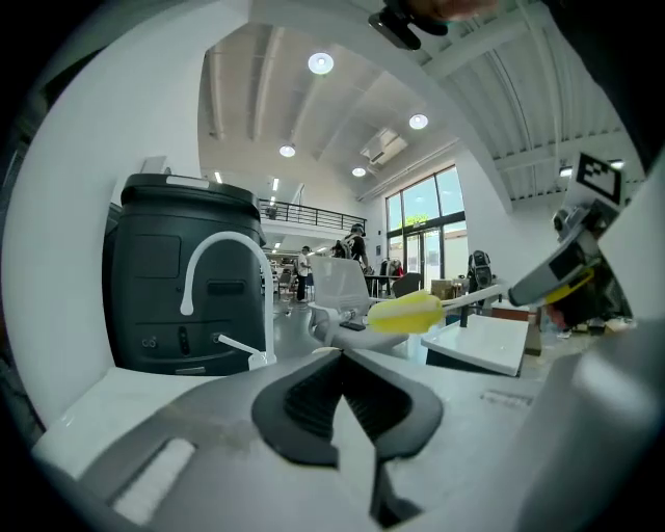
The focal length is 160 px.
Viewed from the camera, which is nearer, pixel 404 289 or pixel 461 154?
pixel 404 289

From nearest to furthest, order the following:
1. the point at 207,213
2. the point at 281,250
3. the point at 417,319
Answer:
the point at 417,319 → the point at 207,213 → the point at 281,250

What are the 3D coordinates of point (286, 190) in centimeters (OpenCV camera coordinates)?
(-191.1, -302.0, 528.8)

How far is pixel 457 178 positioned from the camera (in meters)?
3.587

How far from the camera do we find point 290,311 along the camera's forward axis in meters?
3.047

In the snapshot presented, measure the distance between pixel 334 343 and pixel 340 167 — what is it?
671.1 centimetres

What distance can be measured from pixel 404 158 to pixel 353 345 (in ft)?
19.519

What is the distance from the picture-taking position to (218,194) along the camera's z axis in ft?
1.218

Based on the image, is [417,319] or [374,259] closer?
[417,319]

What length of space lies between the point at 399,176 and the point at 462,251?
3.313 m

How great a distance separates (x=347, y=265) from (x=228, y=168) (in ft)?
19.255

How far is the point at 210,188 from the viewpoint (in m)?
0.342

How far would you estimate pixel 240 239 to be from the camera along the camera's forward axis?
0.263 meters

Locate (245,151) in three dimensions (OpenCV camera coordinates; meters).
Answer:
(-3.114, -4.095, 4.089)

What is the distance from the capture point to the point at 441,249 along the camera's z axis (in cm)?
427.6

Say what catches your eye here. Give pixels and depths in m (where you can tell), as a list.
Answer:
- white faucet [269, 301]: 0.268 m
- dark bin [177, 281]

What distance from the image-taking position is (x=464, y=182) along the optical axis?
3.179 meters

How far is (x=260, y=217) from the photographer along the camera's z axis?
0.538 meters
